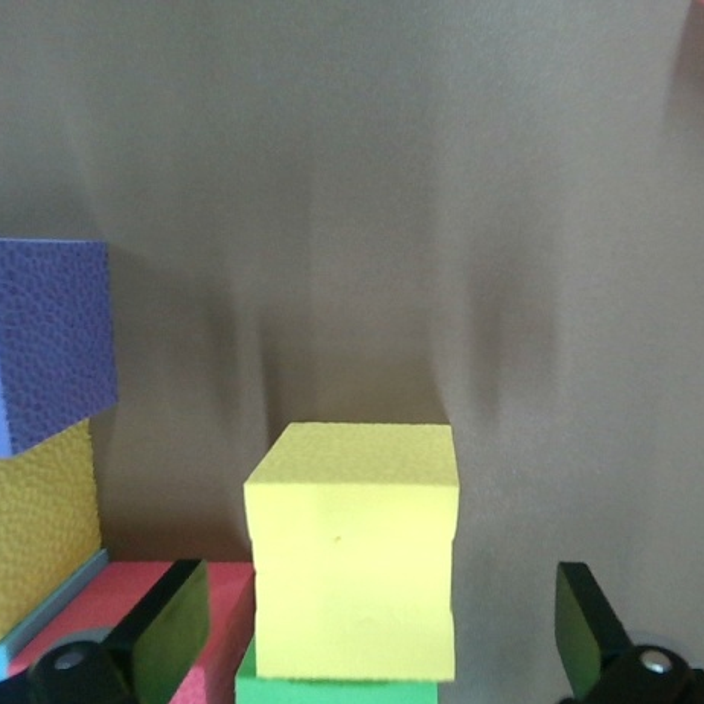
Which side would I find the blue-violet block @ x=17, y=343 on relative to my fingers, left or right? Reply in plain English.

Pretty sure it's left.

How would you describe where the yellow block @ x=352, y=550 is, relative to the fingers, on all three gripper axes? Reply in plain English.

Shift 0.8 cm to the left, 1.5 cm up and 0.4 cm back.

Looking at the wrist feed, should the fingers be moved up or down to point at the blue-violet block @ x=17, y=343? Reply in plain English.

Direction: up.

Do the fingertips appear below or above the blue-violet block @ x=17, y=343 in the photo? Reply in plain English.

In the photo, the fingertips are below the blue-violet block @ x=17, y=343.

